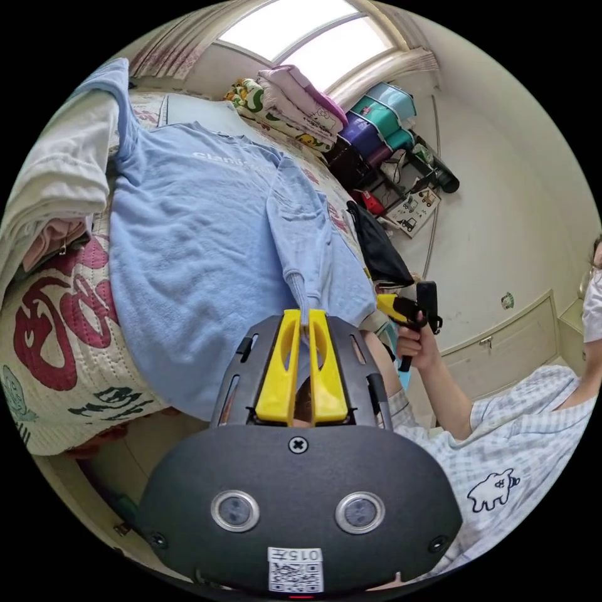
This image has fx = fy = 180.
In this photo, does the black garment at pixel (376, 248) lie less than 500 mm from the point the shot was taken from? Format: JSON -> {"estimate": false}
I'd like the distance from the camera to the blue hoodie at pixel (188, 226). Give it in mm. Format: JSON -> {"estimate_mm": 200}
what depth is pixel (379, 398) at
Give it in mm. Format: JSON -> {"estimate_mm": 64}
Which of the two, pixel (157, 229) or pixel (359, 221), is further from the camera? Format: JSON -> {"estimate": "pixel (359, 221)"}
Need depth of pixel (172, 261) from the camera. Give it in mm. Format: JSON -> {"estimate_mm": 171}
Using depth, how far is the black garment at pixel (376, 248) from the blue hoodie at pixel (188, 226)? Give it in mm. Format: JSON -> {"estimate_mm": 677}
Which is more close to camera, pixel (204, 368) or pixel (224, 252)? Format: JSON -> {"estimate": "pixel (204, 368)"}
